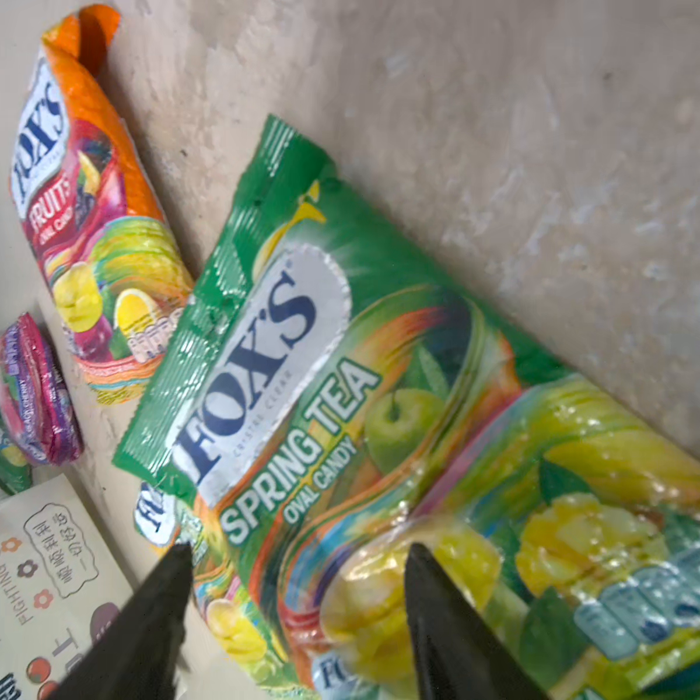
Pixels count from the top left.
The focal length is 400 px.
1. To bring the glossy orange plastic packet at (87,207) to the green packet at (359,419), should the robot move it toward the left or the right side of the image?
Right
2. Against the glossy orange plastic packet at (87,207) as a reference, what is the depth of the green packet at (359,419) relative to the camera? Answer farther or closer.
Closer
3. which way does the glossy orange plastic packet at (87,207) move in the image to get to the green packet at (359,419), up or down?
Down
